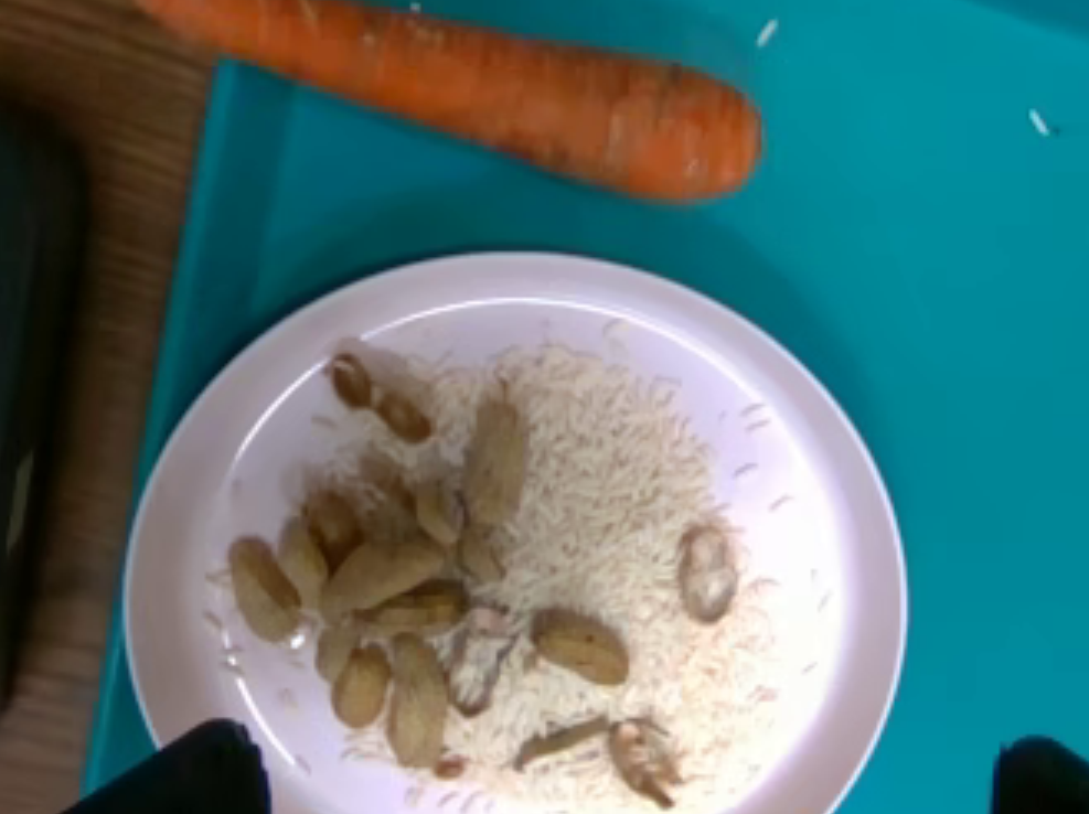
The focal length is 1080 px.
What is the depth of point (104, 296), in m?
0.251
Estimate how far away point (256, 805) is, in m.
0.096
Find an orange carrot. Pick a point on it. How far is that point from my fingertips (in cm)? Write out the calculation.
Where the fingertips would meet: at (621, 780), depth ≈ 9.5 cm
Orange carrot: at (623, 120), depth ≈ 22.0 cm
Ahead = object depth − fingertip depth = 22.0 − 9.5 = 12.5 cm
Right of the fingertips ≈ -0.1 cm
Down from the fingertips ≈ -9.1 cm
Distance = √(ahead² + right² + down²) = √(12.5² + (-0.1)² + (-9.1)²) = 15.5 cm
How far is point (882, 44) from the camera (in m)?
0.246
